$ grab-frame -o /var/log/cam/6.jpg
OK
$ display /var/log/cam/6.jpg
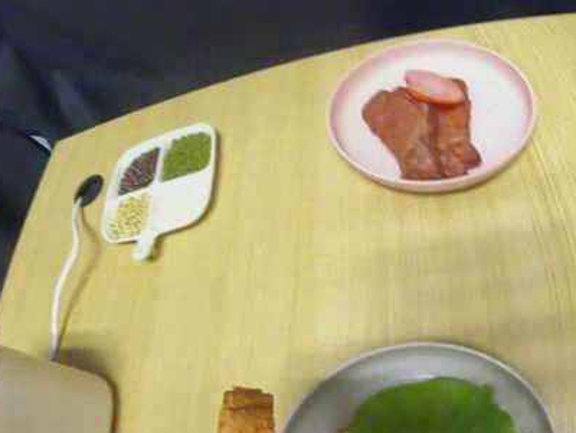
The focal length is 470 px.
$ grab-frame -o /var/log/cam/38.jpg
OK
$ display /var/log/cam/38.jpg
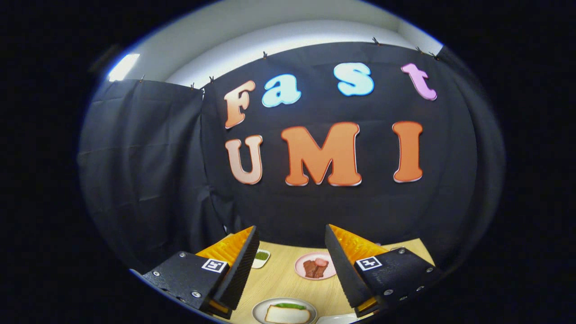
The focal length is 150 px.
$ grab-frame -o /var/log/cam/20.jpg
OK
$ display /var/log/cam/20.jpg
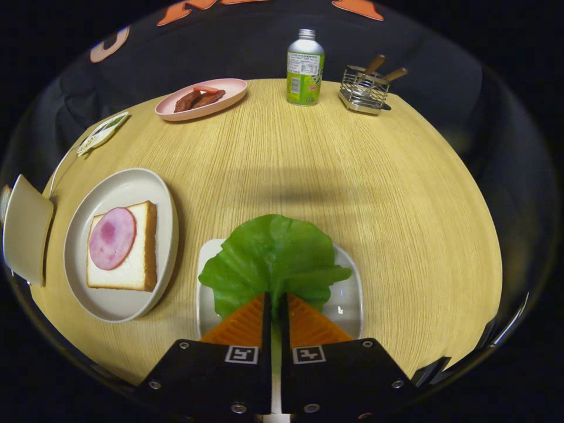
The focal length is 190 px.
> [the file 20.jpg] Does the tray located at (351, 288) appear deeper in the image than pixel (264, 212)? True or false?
False.
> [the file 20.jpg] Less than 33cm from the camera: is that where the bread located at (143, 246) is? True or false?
True.
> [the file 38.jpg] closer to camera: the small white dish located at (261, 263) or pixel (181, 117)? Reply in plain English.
Looks like the small white dish located at (261, 263).
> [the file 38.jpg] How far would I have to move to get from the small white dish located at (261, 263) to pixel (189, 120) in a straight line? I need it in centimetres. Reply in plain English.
That's roughly 115.3cm.
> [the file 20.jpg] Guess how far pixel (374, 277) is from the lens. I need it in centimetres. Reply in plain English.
Pixel (374, 277) sits about 15.9cm away.
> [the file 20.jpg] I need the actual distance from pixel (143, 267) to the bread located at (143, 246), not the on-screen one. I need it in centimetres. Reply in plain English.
About 2.4cm apart.
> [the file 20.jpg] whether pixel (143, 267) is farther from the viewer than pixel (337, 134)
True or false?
False.
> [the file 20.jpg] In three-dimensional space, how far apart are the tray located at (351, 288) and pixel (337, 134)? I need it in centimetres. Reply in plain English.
roughly 24.1cm
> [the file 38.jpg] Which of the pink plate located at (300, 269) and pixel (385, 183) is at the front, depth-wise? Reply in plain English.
Should be the pink plate located at (300, 269).
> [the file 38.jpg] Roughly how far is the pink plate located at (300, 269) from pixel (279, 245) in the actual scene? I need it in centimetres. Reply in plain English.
Around 23.9cm.
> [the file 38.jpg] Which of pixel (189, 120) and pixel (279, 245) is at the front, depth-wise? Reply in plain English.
Looks like pixel (279, 245).
